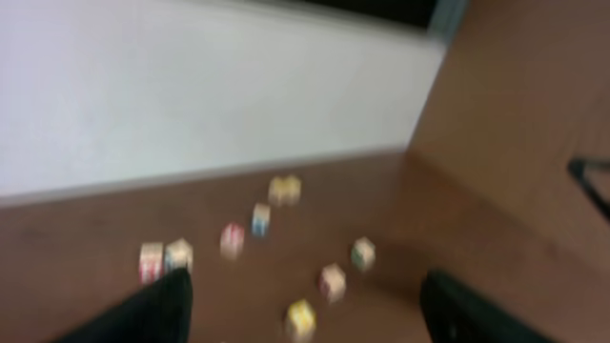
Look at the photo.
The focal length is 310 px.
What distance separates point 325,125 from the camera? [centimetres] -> It's about 84.6cm away.
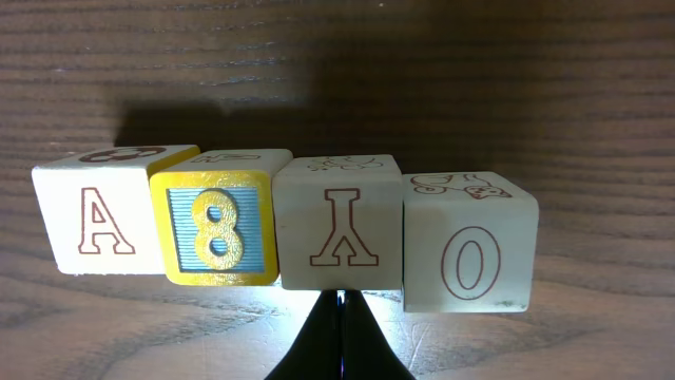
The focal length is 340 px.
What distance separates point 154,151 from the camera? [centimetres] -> It's about 9.7cm away.
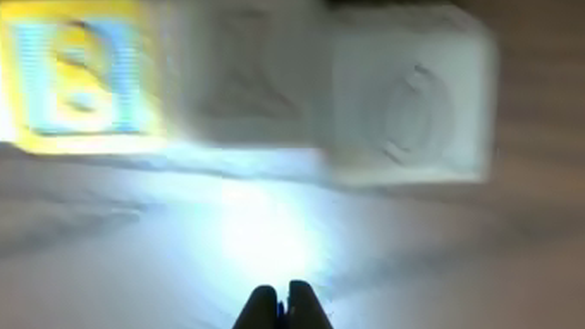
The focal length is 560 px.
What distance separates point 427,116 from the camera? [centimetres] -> It's about 10.2cm away.
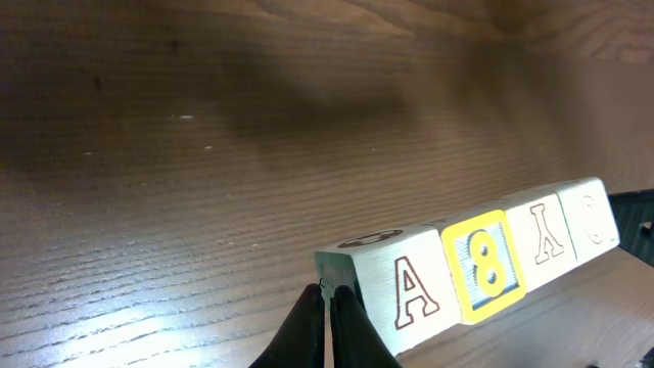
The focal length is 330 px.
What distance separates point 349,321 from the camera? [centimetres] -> It's about 7.1cm away.
